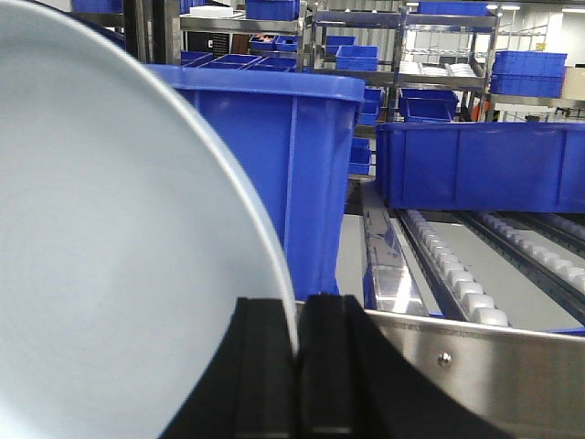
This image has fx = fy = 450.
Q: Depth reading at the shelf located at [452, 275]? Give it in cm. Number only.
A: 48.9
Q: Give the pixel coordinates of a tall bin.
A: [274, 155]
